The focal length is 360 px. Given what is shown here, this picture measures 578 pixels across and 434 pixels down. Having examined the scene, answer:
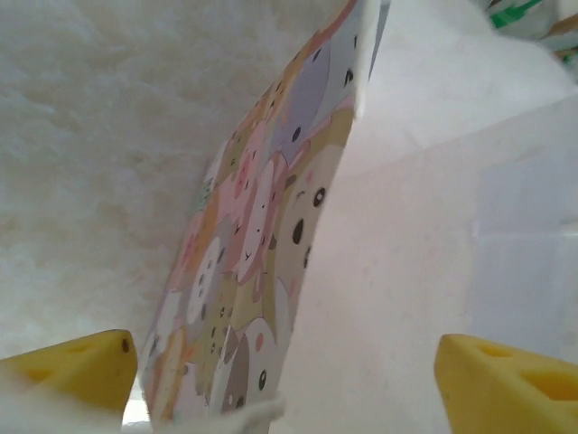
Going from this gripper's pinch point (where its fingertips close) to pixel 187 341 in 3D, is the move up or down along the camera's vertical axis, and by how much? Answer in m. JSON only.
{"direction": "down", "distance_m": 0.028}

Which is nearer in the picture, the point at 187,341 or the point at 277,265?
the point at 277,265

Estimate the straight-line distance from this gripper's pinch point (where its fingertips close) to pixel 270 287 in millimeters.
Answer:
19

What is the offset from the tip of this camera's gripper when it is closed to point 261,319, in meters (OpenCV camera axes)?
(-0.007, -0.005, 0.011)

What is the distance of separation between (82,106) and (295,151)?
270mm

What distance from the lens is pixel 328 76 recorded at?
0.125m

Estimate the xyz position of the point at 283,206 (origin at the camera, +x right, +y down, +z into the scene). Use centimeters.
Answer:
(0.0, -0.5, 12.0)

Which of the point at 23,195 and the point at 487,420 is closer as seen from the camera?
the point at 487,420

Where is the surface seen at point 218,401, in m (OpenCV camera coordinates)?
(-0.021, 0.059, 0.114)

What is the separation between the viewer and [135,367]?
0.315ft

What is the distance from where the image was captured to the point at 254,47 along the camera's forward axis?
394 mm

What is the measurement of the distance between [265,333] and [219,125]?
30.2 cm

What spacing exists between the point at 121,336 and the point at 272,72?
0.369 m

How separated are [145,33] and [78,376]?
36.0 cm

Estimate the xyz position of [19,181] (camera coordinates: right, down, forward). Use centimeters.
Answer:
(-21.5, -3.2, 28.6)

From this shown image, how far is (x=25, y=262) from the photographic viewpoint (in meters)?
0.281

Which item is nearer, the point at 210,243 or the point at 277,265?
the point at 277,265

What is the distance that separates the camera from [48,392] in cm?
6.2

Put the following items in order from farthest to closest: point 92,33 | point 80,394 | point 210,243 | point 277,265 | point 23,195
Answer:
1. point 92,33
2. point 23,195
3. point 210,243
4. point 277,265
5. point 80,394

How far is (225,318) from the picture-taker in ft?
0.451

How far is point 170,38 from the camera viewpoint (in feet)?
1.164

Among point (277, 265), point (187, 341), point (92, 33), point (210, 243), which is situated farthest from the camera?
point (92, 33)

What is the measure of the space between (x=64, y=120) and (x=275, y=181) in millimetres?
260

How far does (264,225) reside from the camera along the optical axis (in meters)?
0.132

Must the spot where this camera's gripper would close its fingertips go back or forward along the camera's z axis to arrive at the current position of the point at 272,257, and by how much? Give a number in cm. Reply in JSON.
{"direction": "forward", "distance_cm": 2.0}

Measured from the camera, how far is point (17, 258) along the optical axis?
0.279 m

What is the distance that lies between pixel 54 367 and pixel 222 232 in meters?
0.127
